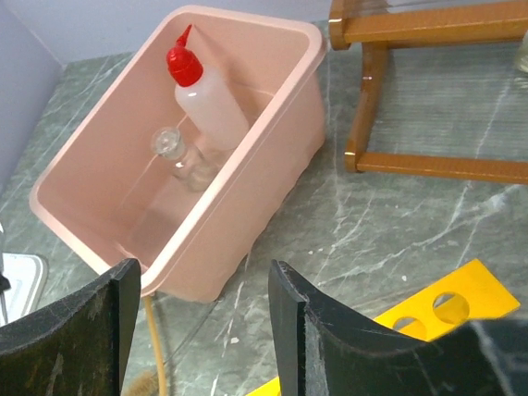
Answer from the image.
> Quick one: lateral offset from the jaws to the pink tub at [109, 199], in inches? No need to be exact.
left 5 inches
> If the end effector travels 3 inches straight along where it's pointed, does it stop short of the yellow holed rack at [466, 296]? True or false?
false
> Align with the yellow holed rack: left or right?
right
